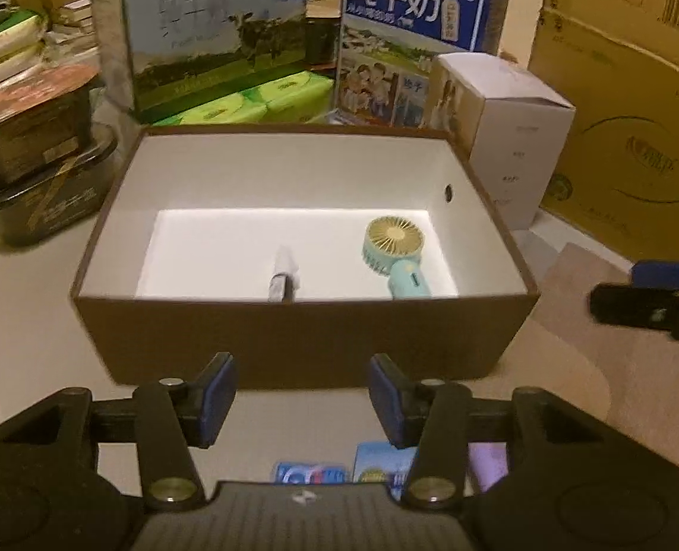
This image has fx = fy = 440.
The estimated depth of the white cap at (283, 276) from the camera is 0.42 m.
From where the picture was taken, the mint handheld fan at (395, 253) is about 0.44 m away.
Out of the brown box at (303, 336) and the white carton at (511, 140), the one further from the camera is the white carton.
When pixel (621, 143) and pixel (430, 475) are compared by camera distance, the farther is pixel (621, 143).
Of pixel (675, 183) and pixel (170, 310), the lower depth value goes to pixel (170, 310).
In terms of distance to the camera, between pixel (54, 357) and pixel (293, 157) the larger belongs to pixel (293, 157).
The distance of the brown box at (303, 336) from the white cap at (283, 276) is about 0.13 m.
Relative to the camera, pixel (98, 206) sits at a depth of 0.49 m.
